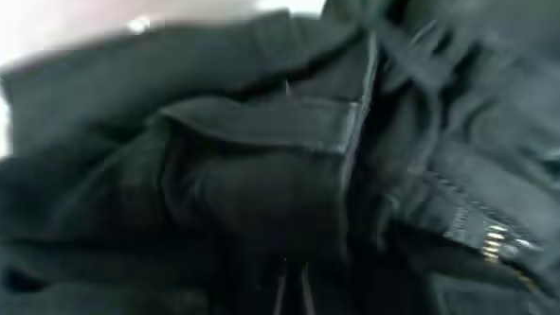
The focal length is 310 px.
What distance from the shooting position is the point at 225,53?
144 mm

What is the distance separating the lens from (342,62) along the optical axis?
0.14 metres

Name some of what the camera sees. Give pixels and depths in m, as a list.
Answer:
- zipper (493, 243): 0.130 m

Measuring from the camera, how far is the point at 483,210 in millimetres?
134

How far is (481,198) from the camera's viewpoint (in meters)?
0.14

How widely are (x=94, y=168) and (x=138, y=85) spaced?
0.04 metres

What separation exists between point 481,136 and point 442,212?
0.136 ft

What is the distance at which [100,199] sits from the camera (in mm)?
137

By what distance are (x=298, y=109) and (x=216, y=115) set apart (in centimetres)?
3.6

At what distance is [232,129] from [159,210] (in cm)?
4.6

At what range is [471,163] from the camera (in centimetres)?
13.8

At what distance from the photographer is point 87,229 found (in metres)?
0.14

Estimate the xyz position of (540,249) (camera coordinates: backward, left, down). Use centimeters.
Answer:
(-13.2, -11.6, 4.1)

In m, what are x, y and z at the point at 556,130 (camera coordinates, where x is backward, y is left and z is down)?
(-0.141, -0.131, -0.013)

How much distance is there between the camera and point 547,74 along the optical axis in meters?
0.15
